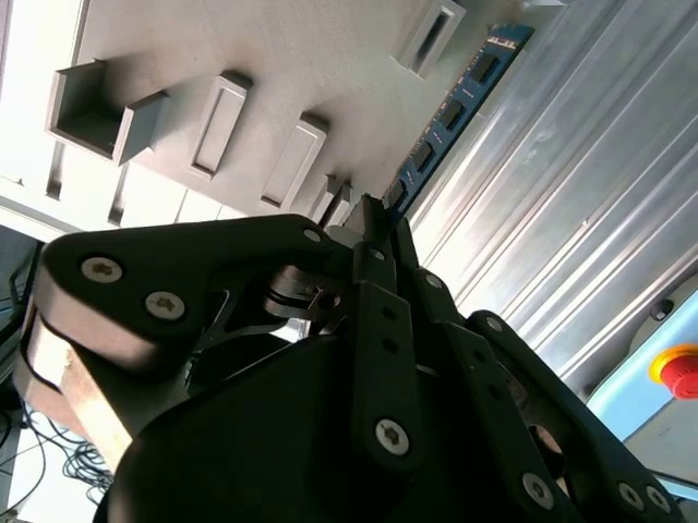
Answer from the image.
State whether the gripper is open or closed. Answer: The gripper is closed, with its fingertips brought together at the circuit board.
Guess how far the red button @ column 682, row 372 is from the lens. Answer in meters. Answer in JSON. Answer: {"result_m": 0.278}
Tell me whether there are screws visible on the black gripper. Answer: Yes, several silver screws are visible on the black gripper.
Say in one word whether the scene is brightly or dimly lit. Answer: Brightly
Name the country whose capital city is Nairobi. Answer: Nairobi is the capital of Kenya.
